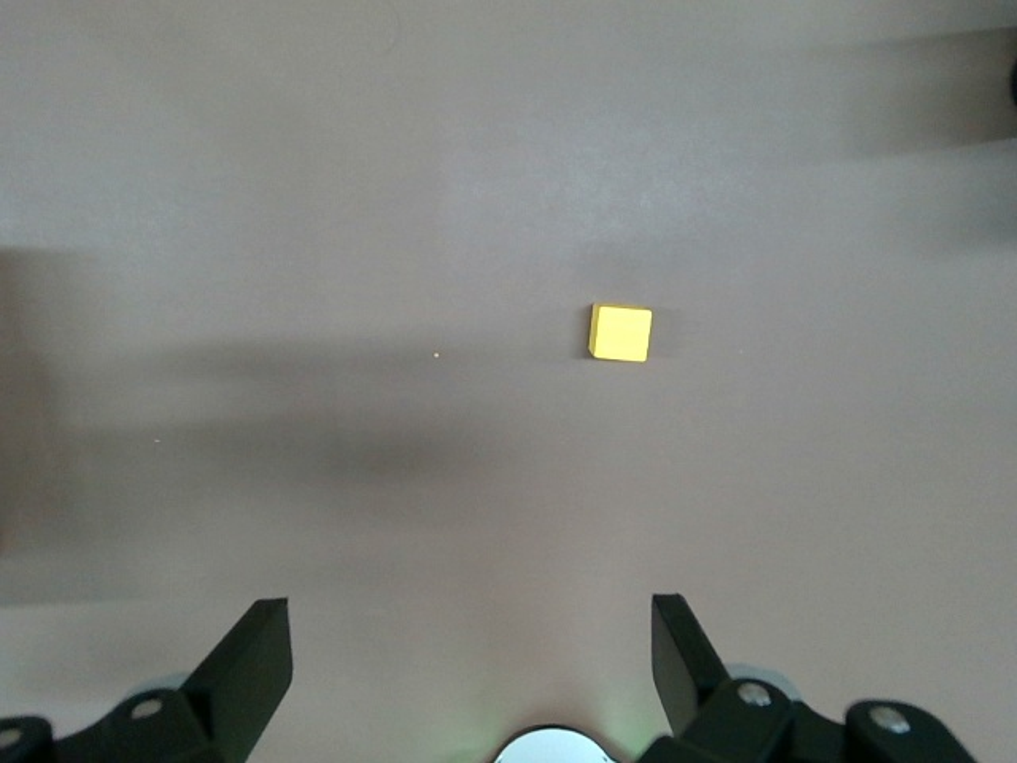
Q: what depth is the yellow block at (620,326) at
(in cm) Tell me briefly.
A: Roughly 57.9 centimetres.
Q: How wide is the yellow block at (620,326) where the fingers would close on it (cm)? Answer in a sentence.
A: I'd say 5.3 centimetres.
